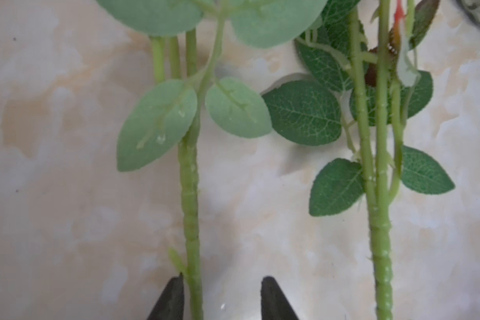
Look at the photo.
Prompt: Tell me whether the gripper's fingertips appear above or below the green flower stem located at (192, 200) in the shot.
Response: below

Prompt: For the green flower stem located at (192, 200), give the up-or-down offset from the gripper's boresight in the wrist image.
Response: up 22 mm

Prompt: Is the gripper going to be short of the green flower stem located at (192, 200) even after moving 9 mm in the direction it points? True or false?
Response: true

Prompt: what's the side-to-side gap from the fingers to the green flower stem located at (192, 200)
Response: left 13 mm

